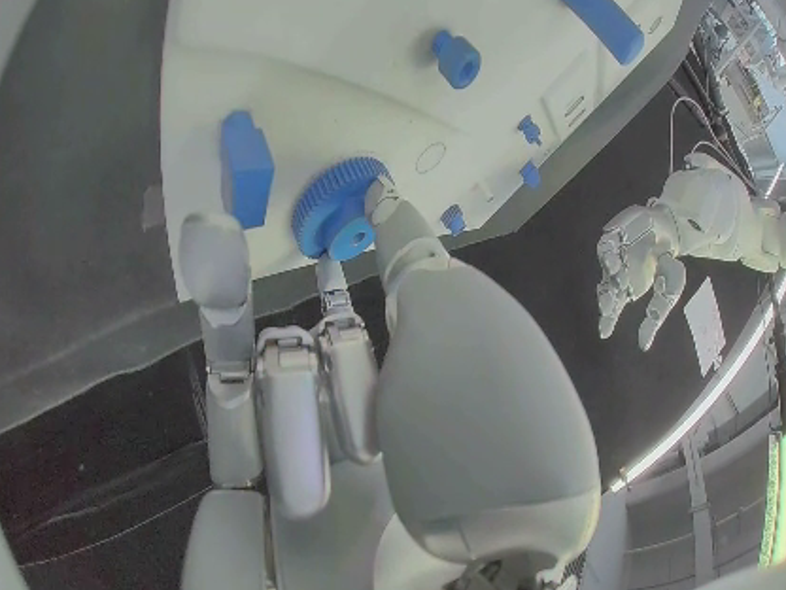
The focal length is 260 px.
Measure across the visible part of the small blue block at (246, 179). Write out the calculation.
Actual size ≈ 3.1 cm
Edge pixels: (246, 112), (246, 229)
Size in the image = 229 - 112 = 117 px
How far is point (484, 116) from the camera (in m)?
0.141
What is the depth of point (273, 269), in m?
0.148
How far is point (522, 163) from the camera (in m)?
0.266
